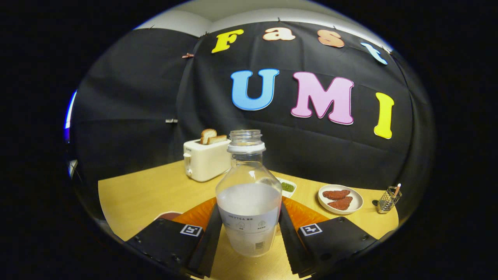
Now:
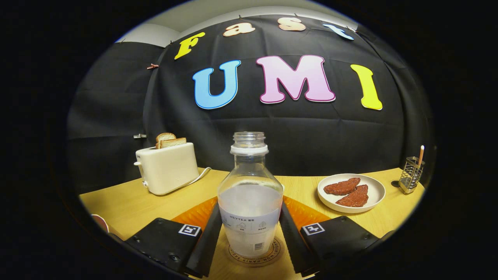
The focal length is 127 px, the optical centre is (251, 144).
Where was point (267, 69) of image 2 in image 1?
[301, 85]
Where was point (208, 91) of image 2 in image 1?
[245, 93]
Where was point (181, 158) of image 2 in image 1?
[221, 153]
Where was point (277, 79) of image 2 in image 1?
[309, 96]
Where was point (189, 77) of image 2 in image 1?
[227, 75]
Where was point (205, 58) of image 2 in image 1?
[244, 59]
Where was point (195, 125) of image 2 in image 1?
[229, 120]
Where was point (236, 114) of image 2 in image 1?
[267, 119]
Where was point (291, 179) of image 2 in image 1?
[301, 182]
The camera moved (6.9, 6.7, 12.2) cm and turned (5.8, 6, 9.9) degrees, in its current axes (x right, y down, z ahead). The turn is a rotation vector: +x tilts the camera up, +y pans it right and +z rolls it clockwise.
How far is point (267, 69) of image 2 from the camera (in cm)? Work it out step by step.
In image 1: (301, 85)
Lens distortion: too large to triangulate
Depth by eye ≈ 48.4 cm
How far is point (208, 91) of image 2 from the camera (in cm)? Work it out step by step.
In image 1: (245, 93)
Lens distortion: too large to triangulate
Depth by eye ≈ 58.8 cm
